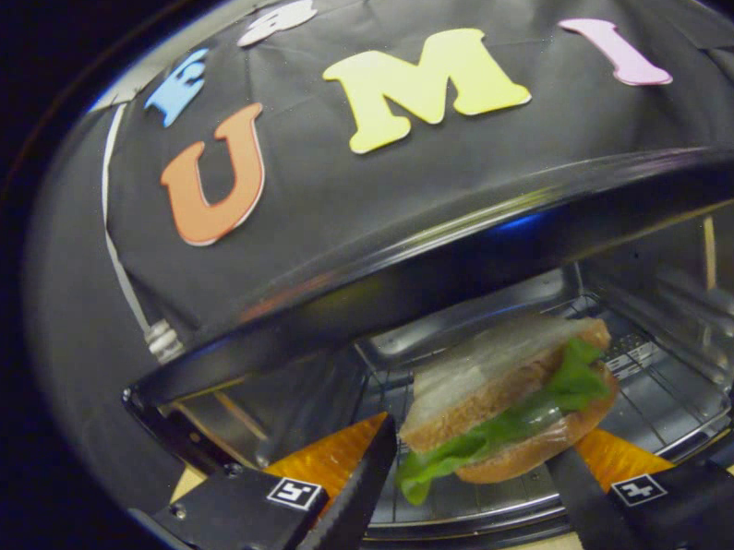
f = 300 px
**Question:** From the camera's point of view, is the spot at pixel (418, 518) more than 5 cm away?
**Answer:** yes

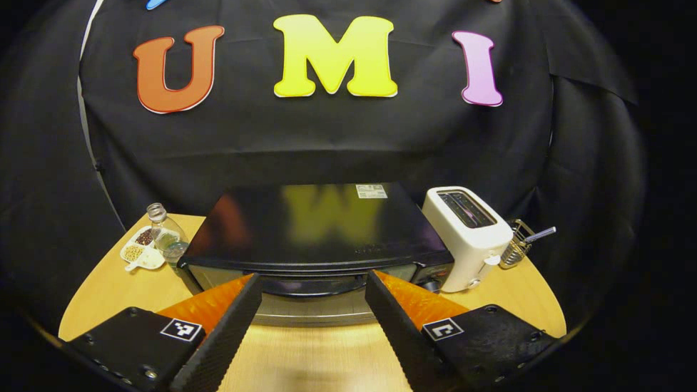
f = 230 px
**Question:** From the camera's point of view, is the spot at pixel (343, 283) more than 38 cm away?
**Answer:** no

